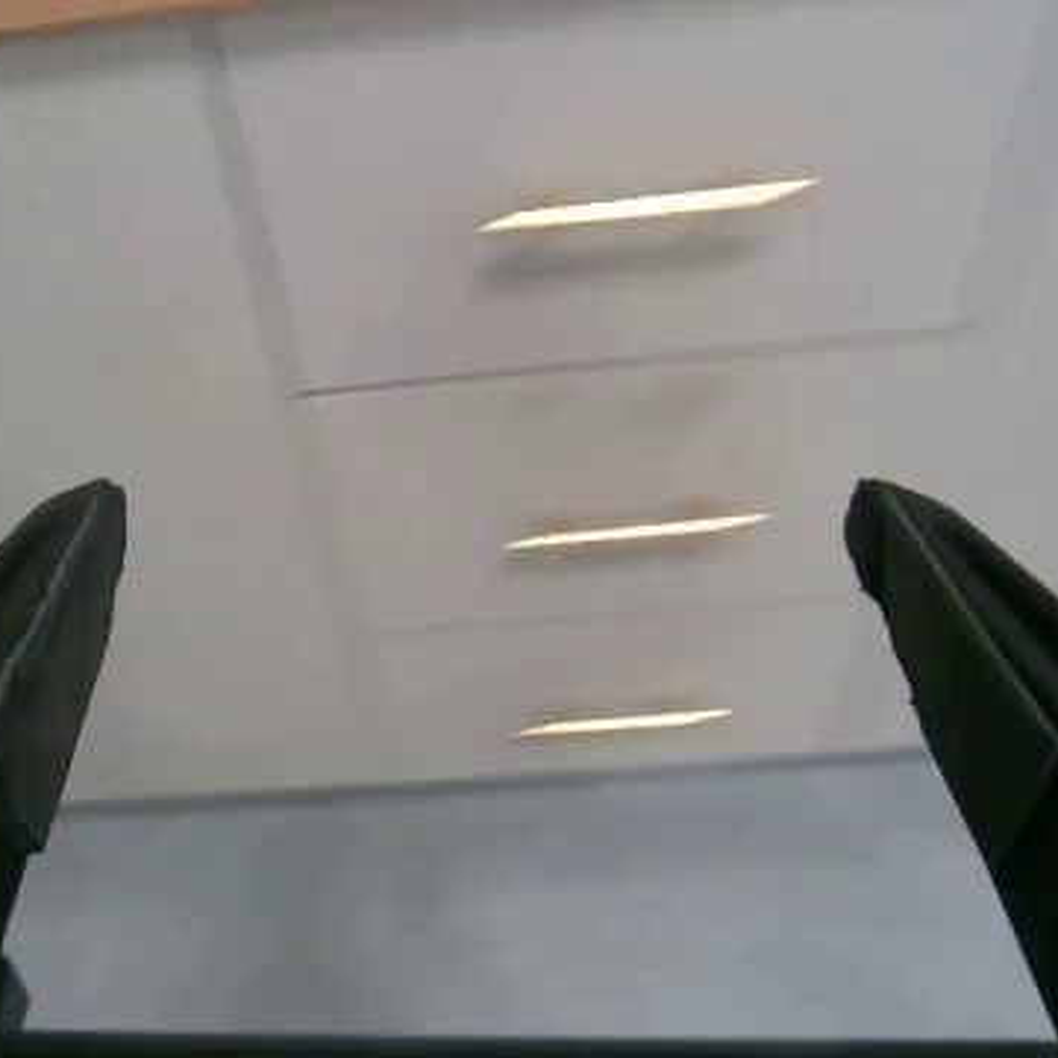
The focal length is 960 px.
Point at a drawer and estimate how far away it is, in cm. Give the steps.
Pixel: (442, 116)
Opposite edges: (261, 202), (997, 145)
Size in pixels = √((997 − 261)² + (202 − 145)²) = 738 px
Actual size ≈ 36.6 cm
Depth = focal length × actual size ÷ size in pixels = 960 × 36.6 ÷ 738 = 47.6 cm
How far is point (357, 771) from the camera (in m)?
0.856
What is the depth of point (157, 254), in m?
0.503
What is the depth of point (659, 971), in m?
0.801
